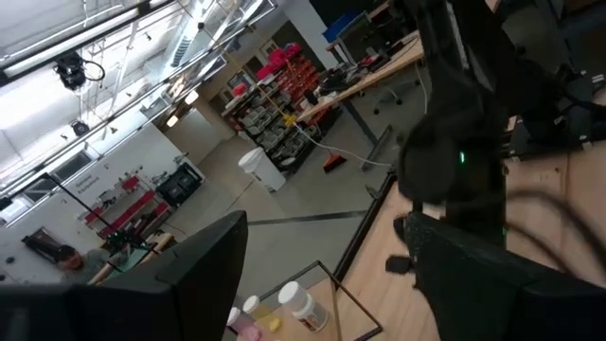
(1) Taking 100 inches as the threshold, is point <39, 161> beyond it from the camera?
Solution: yep
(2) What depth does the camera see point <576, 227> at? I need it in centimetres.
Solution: approx. 43.9 centimetres
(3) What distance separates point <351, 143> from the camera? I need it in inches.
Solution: approx. 144.9 inches
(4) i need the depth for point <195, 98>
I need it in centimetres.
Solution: approx. 489.8 centimetres
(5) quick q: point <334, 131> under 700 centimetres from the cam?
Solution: yep
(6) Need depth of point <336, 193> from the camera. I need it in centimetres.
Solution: approx. 295.8 centimetres
